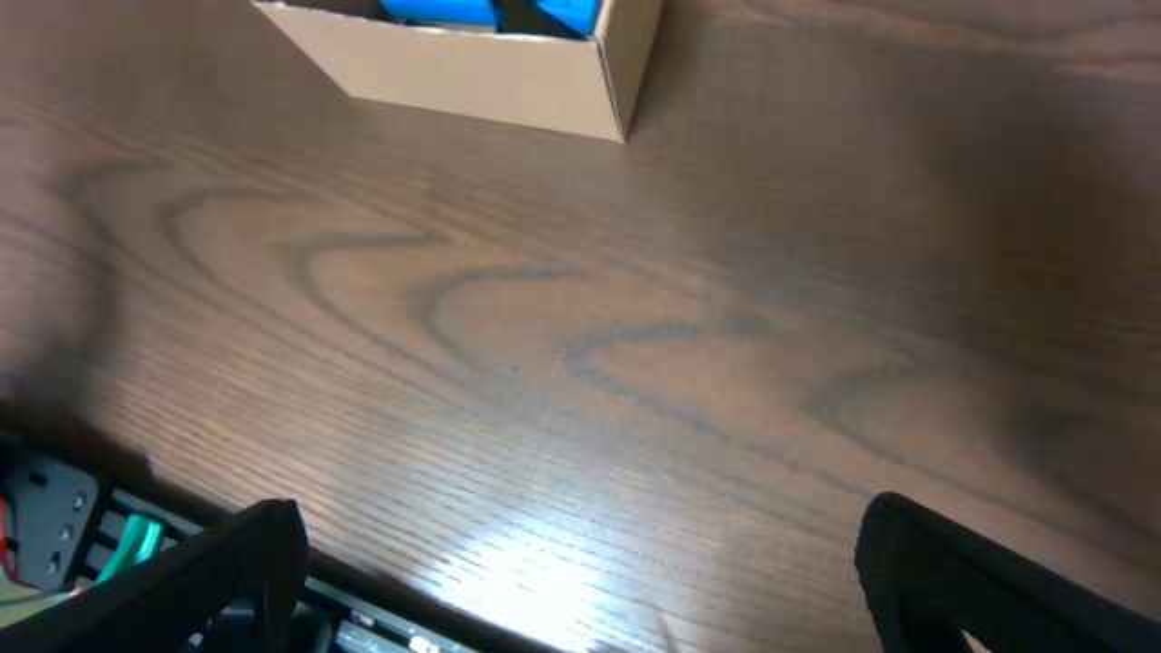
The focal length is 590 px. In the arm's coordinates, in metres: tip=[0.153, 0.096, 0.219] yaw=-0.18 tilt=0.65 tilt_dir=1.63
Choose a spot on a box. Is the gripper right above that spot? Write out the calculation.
Box: at (557, 84)
Where the gripper would land: (653, 471)
Offset right in the picture ≈ -0.042 m
Offset up in the picture ≈ 0.195 m
Picture right, in the arm's axes = (cos(yaw), sin(yaw)) = (cos(-0.18), sin(-0.18)) = (0.984, -0.179)
Picture up, in the arm's axes = (-sin(yaw), cos(yaw)) = (0.179, 0.984)
Move = offset right × picture right + offset up × picture up = -0.042 × (0.984, -0.179) + 0.195 × (0.179, 0.984) = (-0.006, 0.199) m
Target = tip + move = (0.153, 0.096) + (-0.006, 0.199) = (0.147, 0.295) m
Distance to move = √((-0.006)² + 0.199²) = 0.199 m
Lined up (within 0.02 m)? 0.199 ≥ 0.02, so no
